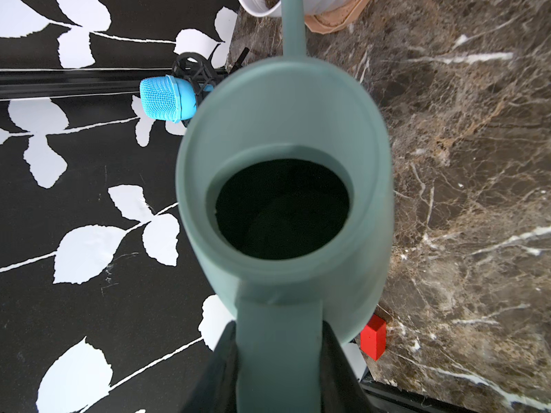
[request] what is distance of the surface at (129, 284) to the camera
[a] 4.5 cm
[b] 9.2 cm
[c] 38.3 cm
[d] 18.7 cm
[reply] c
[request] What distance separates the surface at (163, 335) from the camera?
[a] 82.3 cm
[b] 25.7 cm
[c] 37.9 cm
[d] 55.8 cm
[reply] c
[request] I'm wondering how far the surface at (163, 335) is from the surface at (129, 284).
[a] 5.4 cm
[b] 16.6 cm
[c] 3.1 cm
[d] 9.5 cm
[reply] d
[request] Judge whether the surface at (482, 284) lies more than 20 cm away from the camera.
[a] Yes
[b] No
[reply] a
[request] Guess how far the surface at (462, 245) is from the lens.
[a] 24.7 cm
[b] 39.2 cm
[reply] a
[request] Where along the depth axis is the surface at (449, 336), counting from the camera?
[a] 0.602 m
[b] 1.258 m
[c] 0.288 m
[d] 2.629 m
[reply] c
